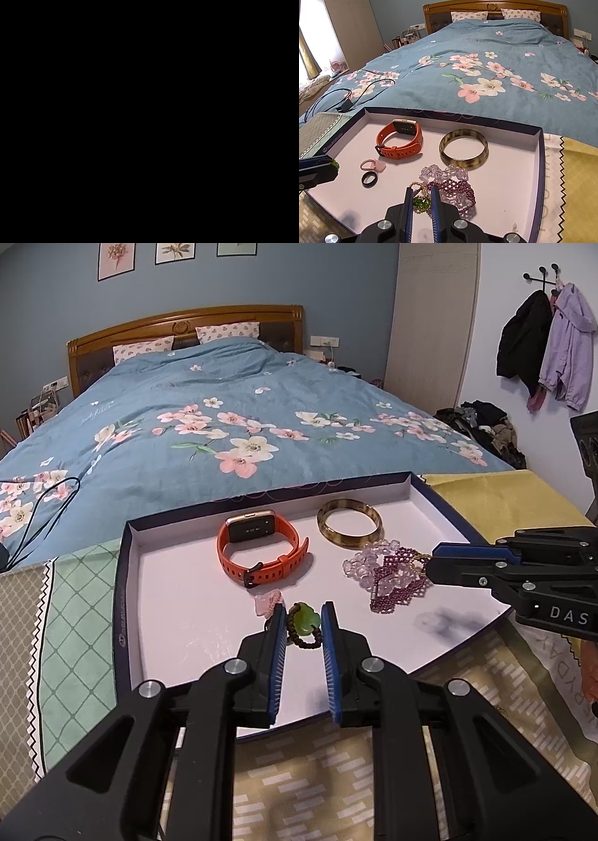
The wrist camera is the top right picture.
The vector from the purple beadwork near (459, 193) to point (490, 15) has a length of 206.2 centimetres.
The vector from point (551, 132) to point (525, 88) has a length of 21.6 centimetres.
The vector from point (527, 239) to point (502, 150) has a length of 11.6 centimetres.
